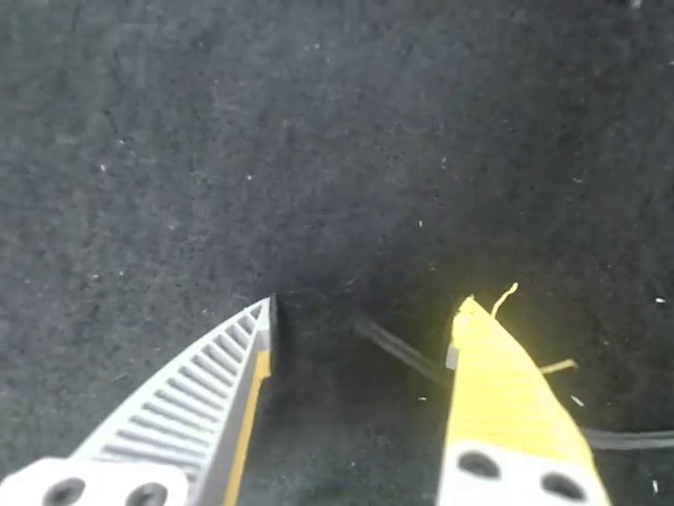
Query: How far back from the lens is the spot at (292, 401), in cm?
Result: ~12.6 cm
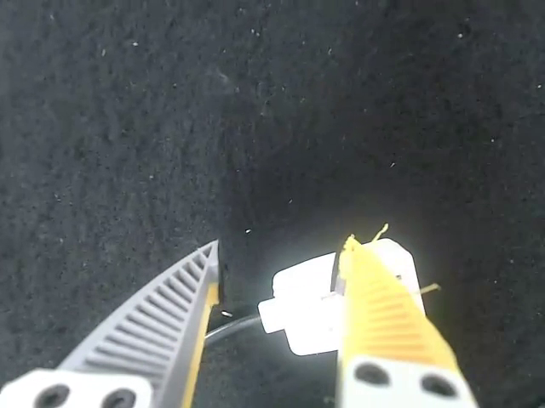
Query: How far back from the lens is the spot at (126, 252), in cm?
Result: ~14.4 cm
